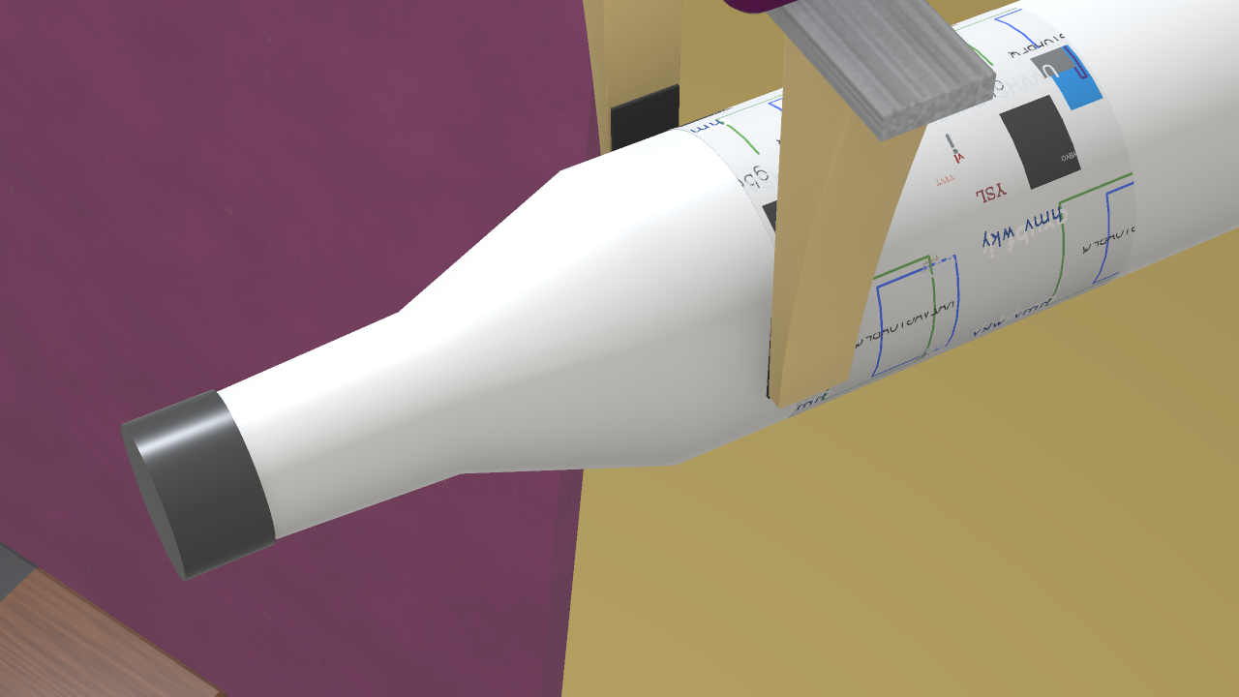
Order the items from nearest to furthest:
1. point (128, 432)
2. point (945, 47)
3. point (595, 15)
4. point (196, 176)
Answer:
1. point (945, 47)
2. point (128, 432)
3. point (595, 15)
4. point (196, 176)

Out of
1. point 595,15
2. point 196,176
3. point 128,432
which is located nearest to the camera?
point 128,432

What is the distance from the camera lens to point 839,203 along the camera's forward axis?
0.358 m

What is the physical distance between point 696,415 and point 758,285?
0.026 metres

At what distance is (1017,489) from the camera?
65.59 inches

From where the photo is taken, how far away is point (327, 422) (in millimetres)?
391

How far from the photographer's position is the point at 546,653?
1069 millimetres

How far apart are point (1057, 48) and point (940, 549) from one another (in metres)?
1.225

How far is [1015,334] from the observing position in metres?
1.762

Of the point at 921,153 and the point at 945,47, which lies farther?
the point at 921,153

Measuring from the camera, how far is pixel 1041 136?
0.420 m

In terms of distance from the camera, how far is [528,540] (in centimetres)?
100.5

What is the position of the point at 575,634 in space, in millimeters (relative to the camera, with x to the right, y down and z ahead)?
(-31, 200, 1559)

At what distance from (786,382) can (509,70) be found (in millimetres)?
414

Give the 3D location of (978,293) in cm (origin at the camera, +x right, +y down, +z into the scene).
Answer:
(6.8, -1.0, 42.2)

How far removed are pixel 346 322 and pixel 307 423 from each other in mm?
589

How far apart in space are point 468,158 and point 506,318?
0.454 metres

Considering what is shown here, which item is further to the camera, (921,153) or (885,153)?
(921,153)

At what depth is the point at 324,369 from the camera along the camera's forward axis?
1.299 ft

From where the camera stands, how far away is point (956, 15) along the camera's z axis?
6.543ft

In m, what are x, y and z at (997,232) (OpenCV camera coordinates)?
(0.071, -0.022, 0.418)

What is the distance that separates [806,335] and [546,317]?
46 millimetres
